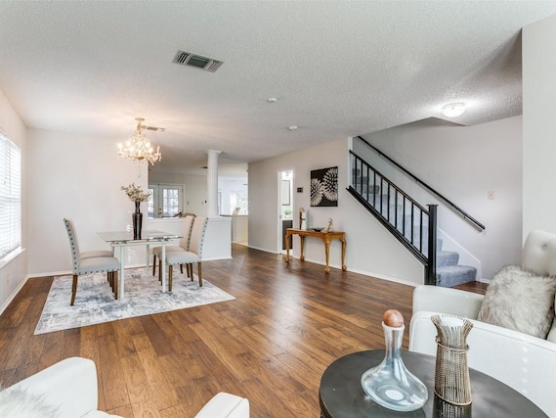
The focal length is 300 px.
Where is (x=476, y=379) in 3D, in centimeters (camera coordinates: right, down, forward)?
(70, 60, 109)

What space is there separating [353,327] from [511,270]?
1.57 meters

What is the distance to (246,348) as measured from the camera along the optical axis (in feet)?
8.01

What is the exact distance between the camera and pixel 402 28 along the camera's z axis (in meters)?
2.22

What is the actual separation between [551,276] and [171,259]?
3.75 m

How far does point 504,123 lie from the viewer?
461 cm

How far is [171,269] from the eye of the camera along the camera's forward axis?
3.99 m

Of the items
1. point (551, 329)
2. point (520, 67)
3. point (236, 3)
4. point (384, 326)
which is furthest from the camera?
point (520, 67)

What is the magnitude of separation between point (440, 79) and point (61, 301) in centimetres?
485

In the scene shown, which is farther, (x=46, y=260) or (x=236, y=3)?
(x=46, y=260)

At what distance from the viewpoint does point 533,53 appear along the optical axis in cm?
224

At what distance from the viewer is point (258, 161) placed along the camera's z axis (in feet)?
26.8

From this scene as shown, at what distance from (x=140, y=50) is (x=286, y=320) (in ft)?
9.09

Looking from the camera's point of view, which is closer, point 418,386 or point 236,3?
point 418,386

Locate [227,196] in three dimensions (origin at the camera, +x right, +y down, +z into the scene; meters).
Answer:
(-2.31, -0.57, 13.57)

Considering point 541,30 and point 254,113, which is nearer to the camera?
point 541,30

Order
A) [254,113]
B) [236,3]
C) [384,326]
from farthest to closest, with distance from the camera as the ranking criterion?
1. [254,113]
2. [236,3]
3. [384,326]

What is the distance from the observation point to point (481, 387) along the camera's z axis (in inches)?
41.1

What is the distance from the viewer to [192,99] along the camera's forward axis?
11.7 ft

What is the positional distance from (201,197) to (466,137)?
930 centimetres

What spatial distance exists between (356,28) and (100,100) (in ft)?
9.74

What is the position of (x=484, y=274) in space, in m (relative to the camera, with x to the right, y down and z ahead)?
(3.21, 1.02, 4.85)

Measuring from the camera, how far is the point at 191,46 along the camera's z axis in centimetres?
239
